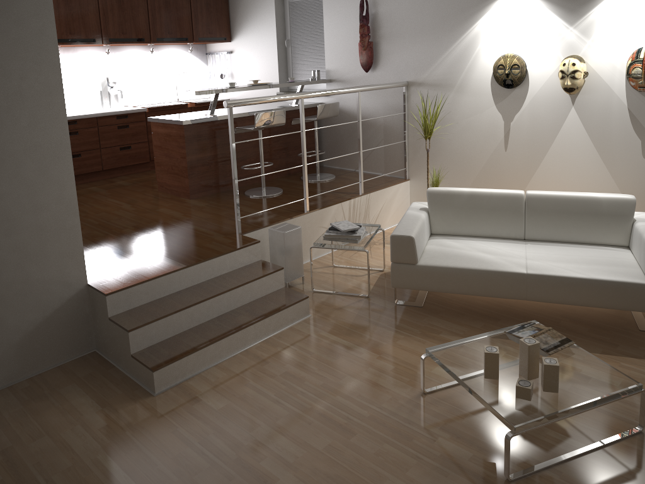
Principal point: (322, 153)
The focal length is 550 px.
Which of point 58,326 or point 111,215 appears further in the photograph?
point 111,215

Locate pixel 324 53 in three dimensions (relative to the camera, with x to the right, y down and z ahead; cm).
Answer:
(3, -122, 672)

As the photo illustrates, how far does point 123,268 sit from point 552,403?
269cm

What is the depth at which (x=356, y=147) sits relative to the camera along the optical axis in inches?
253

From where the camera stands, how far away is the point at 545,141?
4.86 meters

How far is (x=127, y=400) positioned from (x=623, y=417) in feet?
8.40

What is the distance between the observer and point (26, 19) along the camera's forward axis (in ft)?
10.1

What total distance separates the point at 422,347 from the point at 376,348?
0.29m

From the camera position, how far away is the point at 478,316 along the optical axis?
12.4ft

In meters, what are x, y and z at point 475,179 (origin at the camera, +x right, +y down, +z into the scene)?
(1.50, 0.26, 5.39)

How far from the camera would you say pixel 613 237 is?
3.89m

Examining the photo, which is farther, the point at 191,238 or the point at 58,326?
the point at 191,238

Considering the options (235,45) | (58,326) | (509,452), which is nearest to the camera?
(509,452)

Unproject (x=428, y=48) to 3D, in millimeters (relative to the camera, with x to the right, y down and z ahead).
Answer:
(1060, -1059, 5539)

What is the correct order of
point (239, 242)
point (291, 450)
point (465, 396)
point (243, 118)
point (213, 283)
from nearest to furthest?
point (291, 450), point (465, 396), point (213, 283), point (239, 242), point (243, 118)

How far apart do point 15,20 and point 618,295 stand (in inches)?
152

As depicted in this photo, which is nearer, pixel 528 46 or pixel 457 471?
pixel 457 471

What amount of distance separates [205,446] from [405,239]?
1784 mm

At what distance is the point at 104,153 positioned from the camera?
257 inches

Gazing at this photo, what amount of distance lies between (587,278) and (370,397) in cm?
157

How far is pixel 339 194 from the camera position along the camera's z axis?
17.8ft

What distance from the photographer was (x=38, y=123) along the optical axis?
3.18 m

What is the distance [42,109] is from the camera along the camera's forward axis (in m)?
3.19
